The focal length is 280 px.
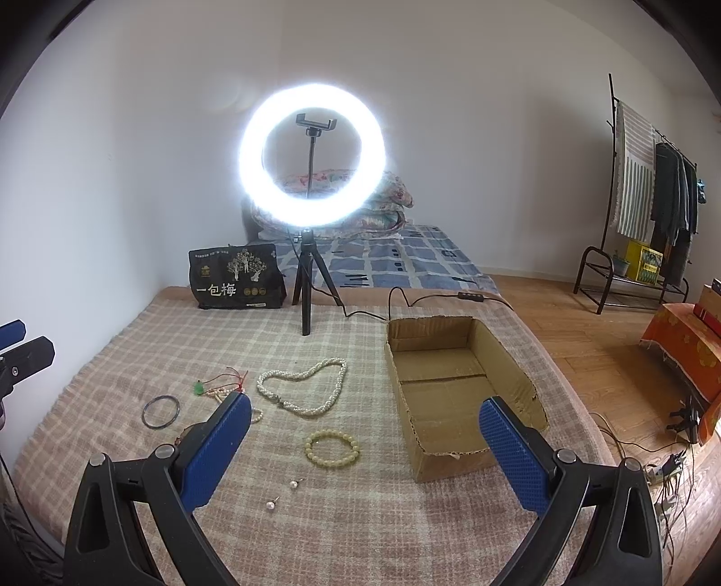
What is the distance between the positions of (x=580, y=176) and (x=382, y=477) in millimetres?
2277

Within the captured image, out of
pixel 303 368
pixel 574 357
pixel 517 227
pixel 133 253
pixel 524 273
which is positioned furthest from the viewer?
pixel 524 273

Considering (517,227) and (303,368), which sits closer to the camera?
(303,368)

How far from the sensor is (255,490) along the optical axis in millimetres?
247

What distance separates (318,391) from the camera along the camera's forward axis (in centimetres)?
39.7

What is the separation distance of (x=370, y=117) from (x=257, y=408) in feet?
1.61

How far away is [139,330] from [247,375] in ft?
1.20

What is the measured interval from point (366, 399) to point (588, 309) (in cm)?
178.1

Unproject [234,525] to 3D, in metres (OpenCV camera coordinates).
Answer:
(-0.135, 0.223, 0.204)

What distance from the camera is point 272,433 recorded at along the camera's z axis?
0.32 metres

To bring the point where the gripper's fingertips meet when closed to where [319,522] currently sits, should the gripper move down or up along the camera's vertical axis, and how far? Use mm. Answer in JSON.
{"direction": "down", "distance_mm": 178}

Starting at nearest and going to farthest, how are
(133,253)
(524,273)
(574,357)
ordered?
(133,253) → (574,357) → (524,273)

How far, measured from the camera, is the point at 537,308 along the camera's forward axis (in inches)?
54.49

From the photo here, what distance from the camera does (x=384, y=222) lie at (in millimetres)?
1239

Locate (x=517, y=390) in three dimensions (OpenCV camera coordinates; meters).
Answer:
(0.217, 0.109, 0.337)

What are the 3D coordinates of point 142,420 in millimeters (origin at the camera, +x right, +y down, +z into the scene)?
(-337, 164, 300)

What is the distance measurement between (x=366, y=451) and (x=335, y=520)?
9.8 centimetres

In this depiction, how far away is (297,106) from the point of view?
0.37 m

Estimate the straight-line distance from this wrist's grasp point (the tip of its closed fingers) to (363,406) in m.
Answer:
0.26

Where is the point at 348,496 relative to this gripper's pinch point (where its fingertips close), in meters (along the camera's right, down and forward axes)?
(-0.017, 0.161, 0.122)

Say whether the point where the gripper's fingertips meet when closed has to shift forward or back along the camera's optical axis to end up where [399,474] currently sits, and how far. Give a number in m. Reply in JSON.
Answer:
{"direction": "forward", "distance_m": 0.148}

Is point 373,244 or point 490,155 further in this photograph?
point 490,155

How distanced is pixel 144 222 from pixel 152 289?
196 mm

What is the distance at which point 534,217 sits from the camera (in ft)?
5.27

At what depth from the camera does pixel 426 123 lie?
1.38 meters

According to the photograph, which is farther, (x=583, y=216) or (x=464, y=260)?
(x=583, y=216)

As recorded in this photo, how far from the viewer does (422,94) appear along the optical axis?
128.3 centimetres
